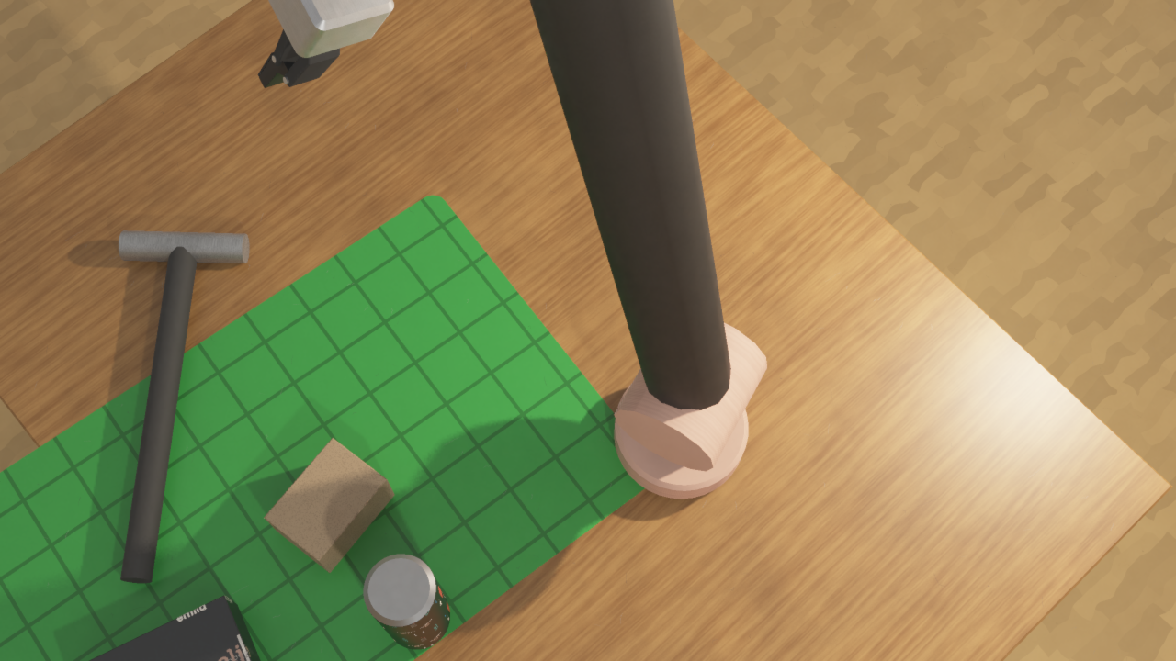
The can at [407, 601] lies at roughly 960 mm from the camera.
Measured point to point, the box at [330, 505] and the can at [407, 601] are 143 mm apart.
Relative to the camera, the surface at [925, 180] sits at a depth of 2165 mm.
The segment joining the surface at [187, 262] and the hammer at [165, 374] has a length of 107 mm.
